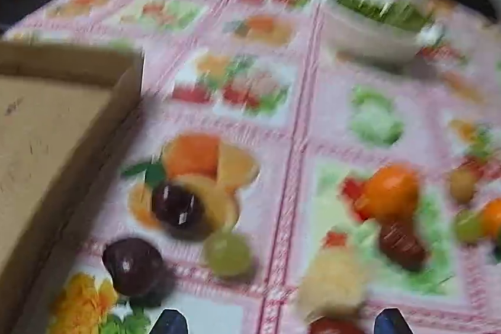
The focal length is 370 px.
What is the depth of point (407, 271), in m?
0.200
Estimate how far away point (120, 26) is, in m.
0.333
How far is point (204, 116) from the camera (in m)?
0.258
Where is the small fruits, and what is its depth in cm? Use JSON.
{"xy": [393, 241], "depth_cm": 19.4}
